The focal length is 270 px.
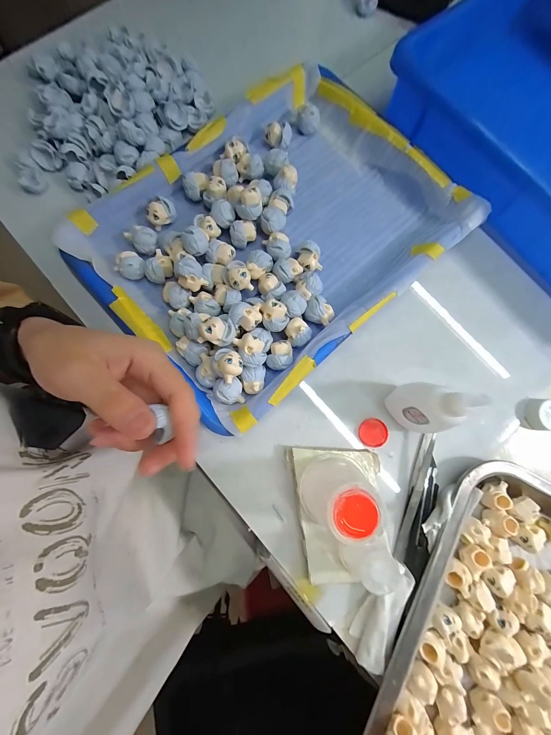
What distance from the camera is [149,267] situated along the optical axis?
247 millimetres

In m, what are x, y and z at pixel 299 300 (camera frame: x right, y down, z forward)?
(0.022, -0.060, 0.243)

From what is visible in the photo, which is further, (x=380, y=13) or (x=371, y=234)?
(x=380, y=13)

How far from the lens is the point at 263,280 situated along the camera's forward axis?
0.250m

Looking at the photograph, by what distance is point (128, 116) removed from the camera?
0.263m

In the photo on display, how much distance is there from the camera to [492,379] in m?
0.263

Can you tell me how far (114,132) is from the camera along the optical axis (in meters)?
0.264

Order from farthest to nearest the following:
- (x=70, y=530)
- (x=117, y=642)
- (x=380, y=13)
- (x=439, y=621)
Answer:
(x=380, y=13) > (x=117, y=642) > (x=439, y=621) > (x=70, y=530)

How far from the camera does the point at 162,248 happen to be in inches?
10.04

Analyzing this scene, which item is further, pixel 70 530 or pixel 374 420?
pixel 374 420

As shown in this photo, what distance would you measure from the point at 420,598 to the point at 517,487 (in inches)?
4.97

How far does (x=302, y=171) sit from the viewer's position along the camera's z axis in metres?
0.289

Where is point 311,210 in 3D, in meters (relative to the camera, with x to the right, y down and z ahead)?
(0.036, -0.159, 0.277)

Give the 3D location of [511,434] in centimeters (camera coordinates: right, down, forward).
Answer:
(22.2, 6.3, 25.6)

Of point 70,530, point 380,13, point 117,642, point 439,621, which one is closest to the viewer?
point 70,530

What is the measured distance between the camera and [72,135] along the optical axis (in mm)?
268

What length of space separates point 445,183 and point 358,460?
0.284 m

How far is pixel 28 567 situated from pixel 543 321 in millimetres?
462

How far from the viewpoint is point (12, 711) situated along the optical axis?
139mm

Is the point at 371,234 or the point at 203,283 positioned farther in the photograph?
the point at 371,234

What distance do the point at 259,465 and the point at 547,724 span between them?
27.2cm

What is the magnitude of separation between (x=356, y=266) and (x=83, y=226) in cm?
26.0

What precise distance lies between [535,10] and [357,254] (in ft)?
1.247
